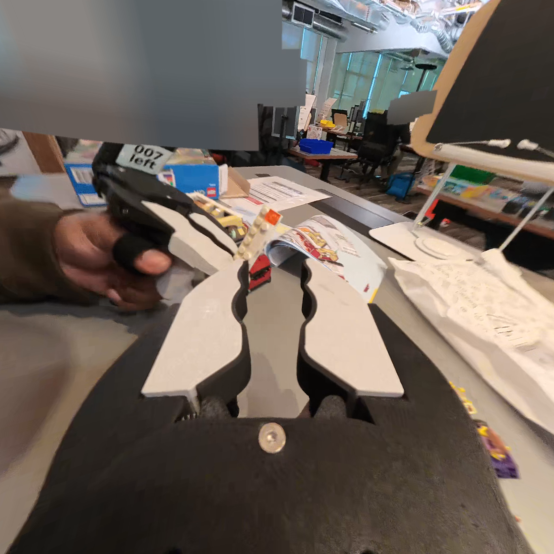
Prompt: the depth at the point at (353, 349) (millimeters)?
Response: 74 millimeters

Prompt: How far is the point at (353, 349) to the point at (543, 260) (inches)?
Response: 79.6 inches

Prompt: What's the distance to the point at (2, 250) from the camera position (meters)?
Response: 0.192 meters

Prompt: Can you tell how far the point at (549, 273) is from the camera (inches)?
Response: 66.5 inches

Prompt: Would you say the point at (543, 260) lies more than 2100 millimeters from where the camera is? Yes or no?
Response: no

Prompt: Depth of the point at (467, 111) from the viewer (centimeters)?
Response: 39.6 centimeters

